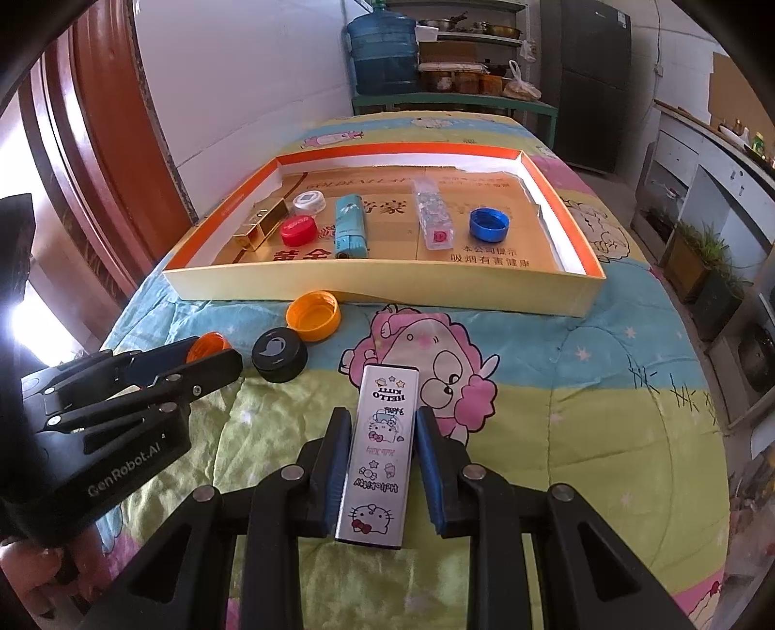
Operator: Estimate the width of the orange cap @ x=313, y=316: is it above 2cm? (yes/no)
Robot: yes
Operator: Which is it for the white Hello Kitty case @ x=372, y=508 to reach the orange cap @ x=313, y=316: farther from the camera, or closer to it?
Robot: farther
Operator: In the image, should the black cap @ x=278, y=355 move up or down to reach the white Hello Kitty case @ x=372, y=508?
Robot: down
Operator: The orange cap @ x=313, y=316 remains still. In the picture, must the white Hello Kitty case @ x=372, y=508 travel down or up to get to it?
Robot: up
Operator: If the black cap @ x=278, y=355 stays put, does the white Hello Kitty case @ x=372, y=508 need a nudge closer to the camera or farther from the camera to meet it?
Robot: farther
